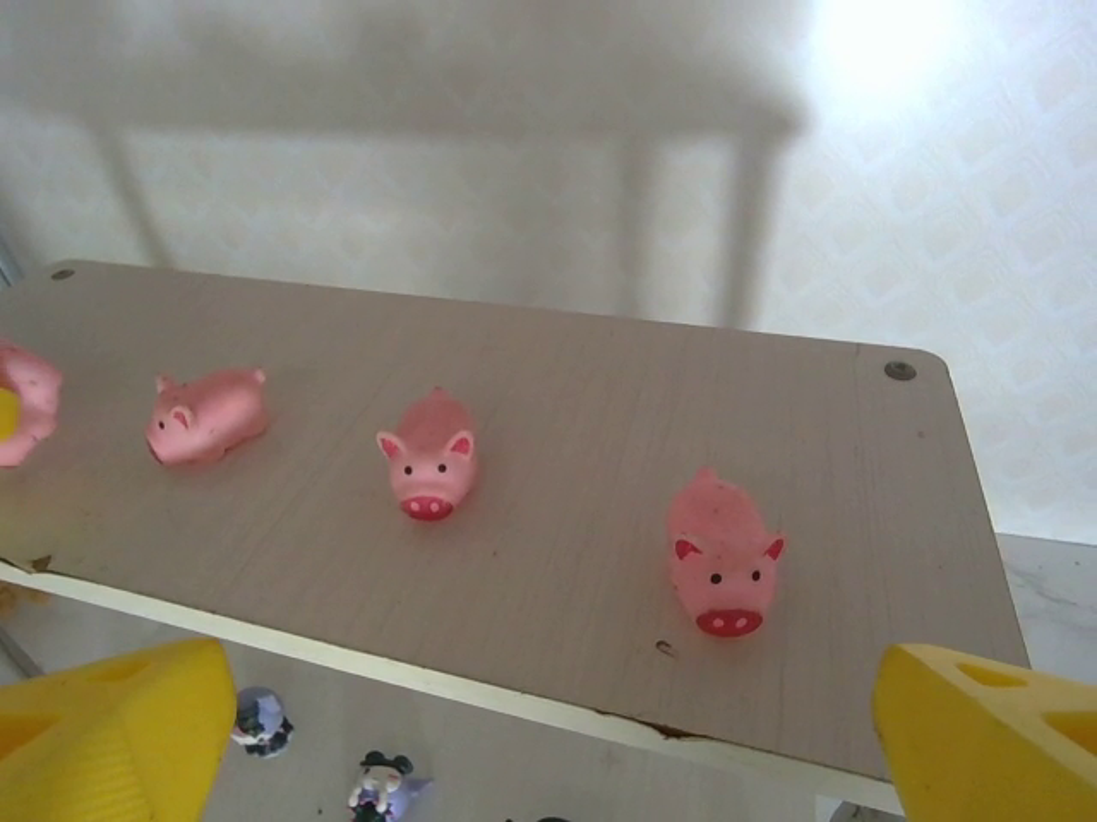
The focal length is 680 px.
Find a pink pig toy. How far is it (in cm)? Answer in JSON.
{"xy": [725, 552], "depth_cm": 18.6}
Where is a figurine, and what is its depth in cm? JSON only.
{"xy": [264, 732], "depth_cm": 43.1}
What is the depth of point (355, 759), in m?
0.451
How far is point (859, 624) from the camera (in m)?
0.195
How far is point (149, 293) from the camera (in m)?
0.375
